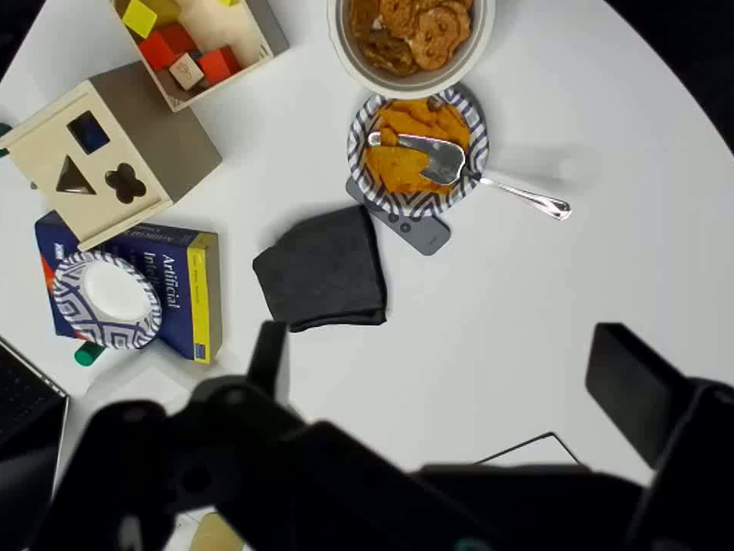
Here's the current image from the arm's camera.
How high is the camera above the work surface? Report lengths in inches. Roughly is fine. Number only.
25
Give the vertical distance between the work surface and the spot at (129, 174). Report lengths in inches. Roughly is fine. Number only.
5
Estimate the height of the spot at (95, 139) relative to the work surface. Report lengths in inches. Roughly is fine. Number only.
5
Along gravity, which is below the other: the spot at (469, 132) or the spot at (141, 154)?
spot at (469, 132)
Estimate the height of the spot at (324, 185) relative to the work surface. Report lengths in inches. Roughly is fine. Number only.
0
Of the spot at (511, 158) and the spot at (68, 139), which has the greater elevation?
spot at (68, 139)
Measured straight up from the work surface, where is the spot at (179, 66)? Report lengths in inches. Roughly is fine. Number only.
1
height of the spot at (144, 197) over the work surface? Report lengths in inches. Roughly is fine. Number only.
5
